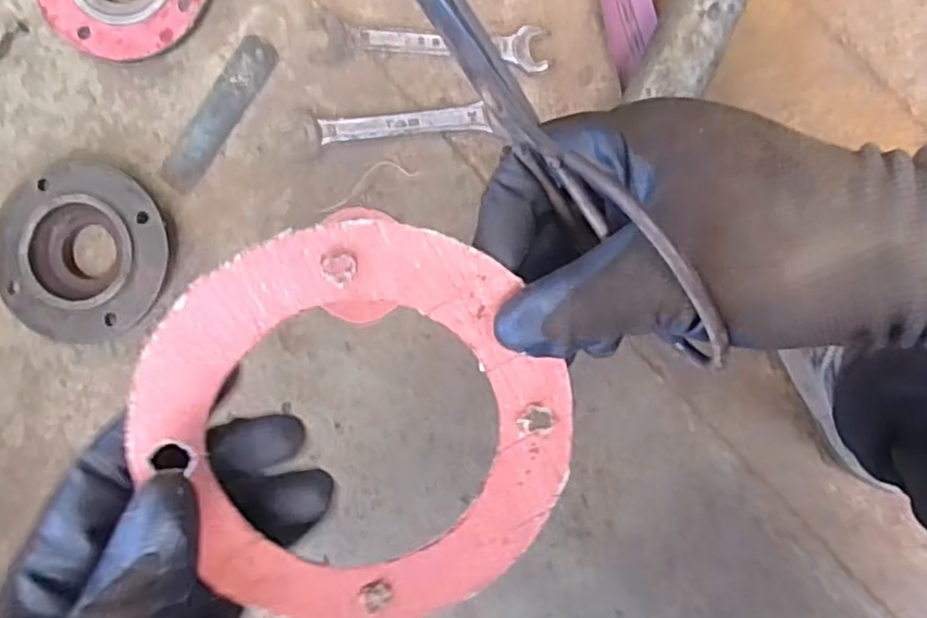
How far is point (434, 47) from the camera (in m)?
0.612
